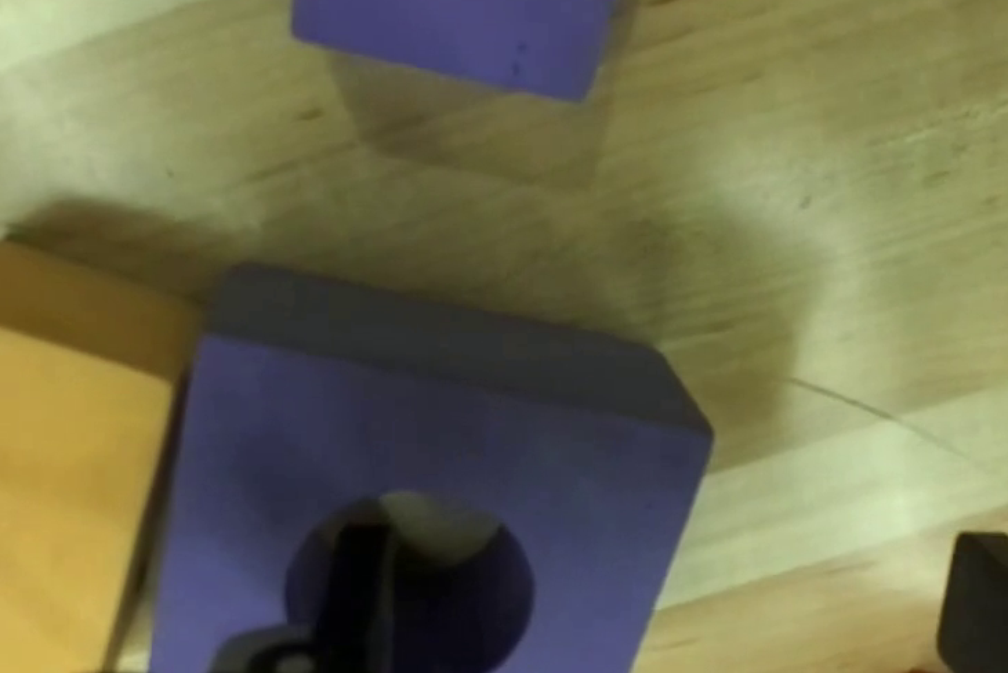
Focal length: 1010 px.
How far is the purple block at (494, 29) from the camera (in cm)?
12.2
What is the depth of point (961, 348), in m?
0.186
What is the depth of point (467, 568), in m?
0.190
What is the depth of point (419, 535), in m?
0.191
